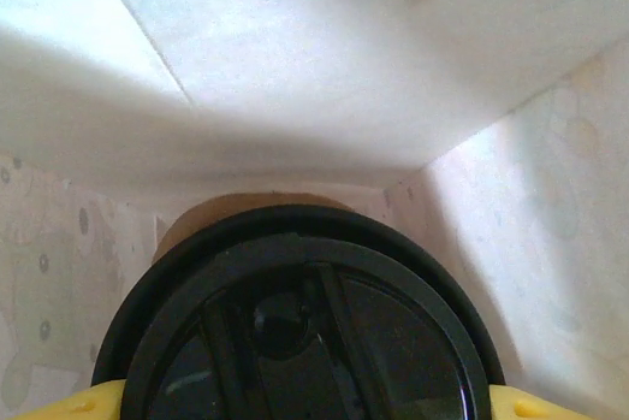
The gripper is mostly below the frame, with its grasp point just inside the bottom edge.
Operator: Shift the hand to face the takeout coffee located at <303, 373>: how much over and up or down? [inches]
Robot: Left: 0.0 inches; up: 0.4 inches
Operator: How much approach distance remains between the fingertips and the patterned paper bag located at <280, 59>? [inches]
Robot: About 0.5 inches
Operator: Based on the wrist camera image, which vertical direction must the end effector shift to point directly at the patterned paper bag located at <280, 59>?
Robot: Up
